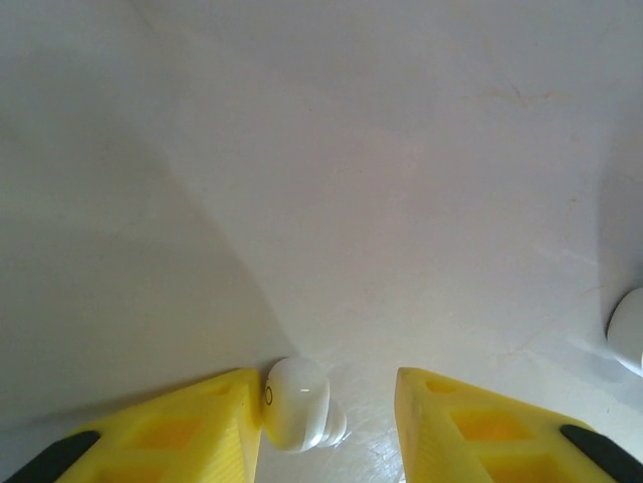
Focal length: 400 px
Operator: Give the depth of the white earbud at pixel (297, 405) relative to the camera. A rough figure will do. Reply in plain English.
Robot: 88mm, roughly.
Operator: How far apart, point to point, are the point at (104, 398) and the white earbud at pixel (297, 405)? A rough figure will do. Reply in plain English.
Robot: About 39mm, straight-line.
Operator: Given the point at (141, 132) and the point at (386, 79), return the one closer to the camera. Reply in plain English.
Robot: That would be the point at (141, 132).
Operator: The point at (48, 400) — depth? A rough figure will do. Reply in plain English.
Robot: It's about 72mm away.
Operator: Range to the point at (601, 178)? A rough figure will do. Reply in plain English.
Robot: Approximately 145mm.
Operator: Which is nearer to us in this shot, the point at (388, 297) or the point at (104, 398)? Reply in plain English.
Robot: The point at (104, 398) is nearer.
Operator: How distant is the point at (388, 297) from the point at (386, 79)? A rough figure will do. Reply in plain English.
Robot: Around 55mm, point to point.
